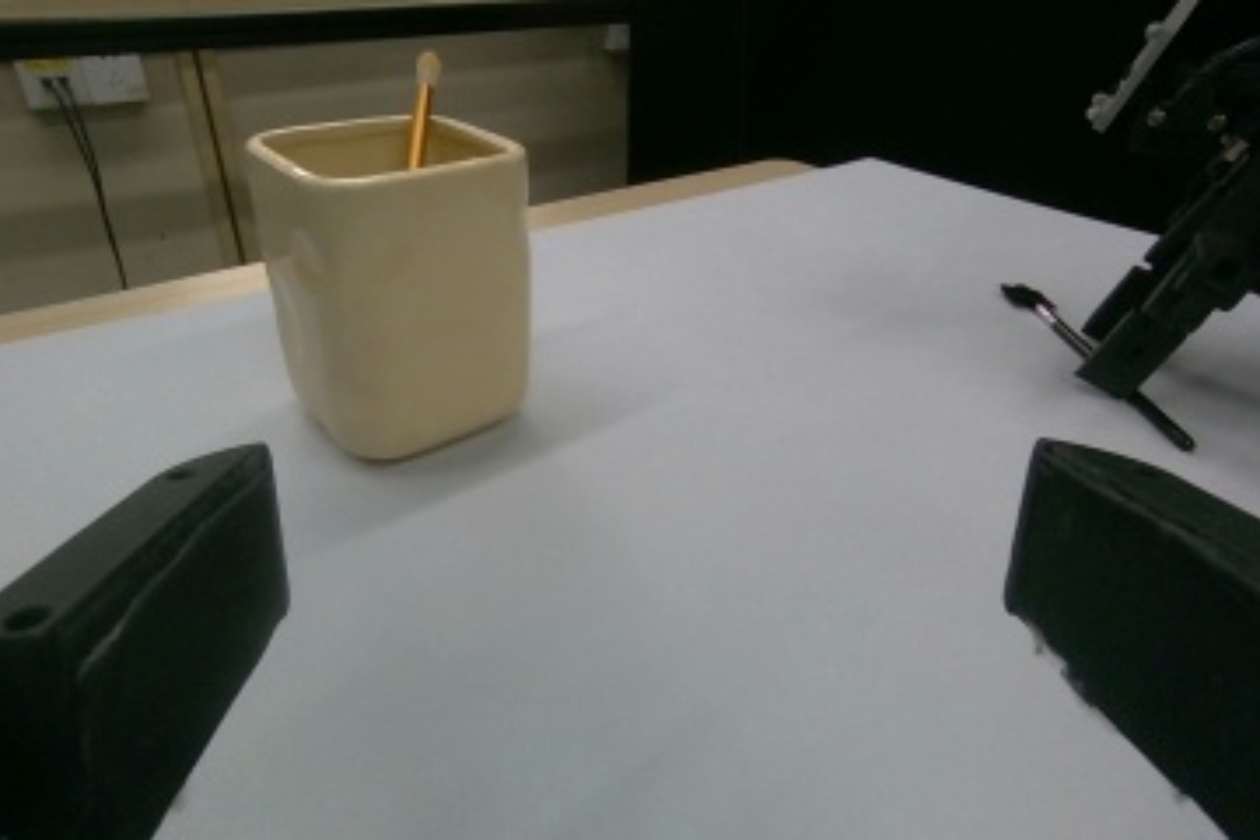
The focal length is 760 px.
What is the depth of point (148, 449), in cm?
30.0
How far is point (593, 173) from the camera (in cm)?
195.3
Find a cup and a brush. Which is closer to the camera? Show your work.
Cup: pixel (393, 239), depth ≈ 24.3 cm
Brush: pixel (1023, 295), depth ≈ 43.1 cm
Depths: 24.3 < 43.1
Answer: cup
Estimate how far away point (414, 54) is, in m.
1.520
